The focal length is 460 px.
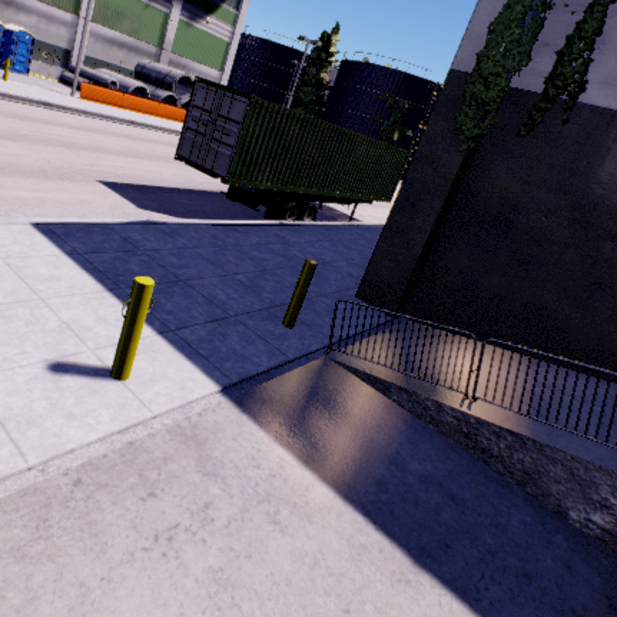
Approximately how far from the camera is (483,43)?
811 cm

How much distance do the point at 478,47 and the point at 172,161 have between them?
46.7ft

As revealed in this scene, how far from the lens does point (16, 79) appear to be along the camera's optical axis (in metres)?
25.5

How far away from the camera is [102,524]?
3.57 m

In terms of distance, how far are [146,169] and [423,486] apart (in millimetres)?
14378

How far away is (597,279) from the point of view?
836 centimetres

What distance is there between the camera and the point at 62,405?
4.35 m

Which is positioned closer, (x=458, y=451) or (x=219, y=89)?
(x=458, y=451)

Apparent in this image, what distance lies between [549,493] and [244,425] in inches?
146

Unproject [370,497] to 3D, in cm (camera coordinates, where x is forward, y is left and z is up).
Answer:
(498, -59, -186)

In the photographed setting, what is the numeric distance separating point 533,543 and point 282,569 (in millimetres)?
2938

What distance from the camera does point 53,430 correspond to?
4072mm

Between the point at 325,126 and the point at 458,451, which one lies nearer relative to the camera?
the point at 458,451

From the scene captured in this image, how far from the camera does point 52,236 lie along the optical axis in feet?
24.5

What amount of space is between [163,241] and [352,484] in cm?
627

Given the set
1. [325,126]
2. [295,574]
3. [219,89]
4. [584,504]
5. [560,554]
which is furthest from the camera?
[325,126]

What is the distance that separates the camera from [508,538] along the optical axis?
526 centimetres

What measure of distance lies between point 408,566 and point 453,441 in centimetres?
238

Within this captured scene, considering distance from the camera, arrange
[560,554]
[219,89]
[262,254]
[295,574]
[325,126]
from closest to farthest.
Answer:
[295,574] < [560,554] < [262,254] < [219,89] < [325,126]

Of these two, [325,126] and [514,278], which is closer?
[514,278]

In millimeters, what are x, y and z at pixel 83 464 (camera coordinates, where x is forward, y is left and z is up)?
(3947, 1936, -1311)

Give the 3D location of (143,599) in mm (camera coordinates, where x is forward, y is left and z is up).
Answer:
(3260, 1127, -1927)

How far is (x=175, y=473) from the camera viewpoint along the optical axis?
4261 mm
